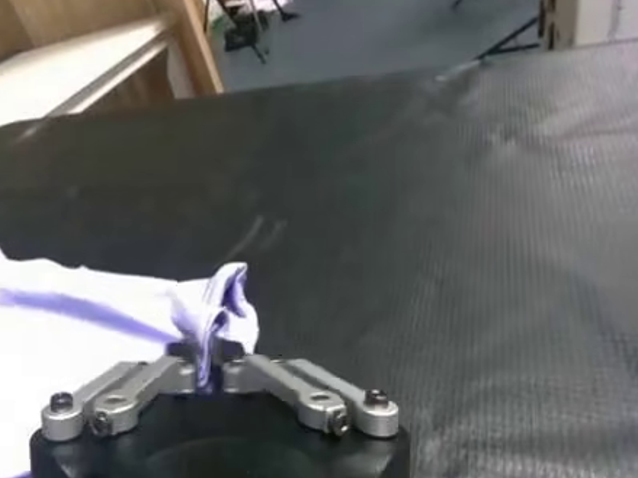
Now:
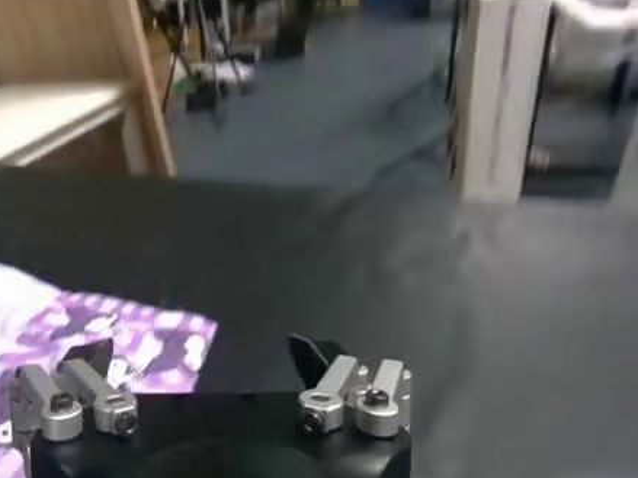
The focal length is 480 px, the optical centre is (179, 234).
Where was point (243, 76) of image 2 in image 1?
[282, 2]
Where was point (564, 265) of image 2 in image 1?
out of view
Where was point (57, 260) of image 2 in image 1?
[124, 198]
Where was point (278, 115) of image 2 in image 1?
[327, 36]
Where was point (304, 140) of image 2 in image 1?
[360, 57]
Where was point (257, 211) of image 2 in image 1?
[350, 106]
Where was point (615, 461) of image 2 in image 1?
out of view
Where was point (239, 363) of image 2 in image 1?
[373, 278]
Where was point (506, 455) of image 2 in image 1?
out of view
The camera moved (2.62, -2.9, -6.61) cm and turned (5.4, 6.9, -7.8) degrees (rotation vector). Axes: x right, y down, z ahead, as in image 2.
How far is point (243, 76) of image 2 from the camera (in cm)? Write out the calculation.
Same point in image 1: (282, 2)
Lens distortion: small
Without the rotation = (282, 2) rotated by (-5.4, -6.9, 7.8) degrees = (246, 71)
Disparity in y = 71 - 76 = -5 px, too small to triangulate
Estimated depth ≈ 458.5 cm
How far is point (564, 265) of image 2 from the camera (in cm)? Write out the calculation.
Same point in image 1: out of view, so can't triangulate
Estimated depth ≈ 35.5 cm
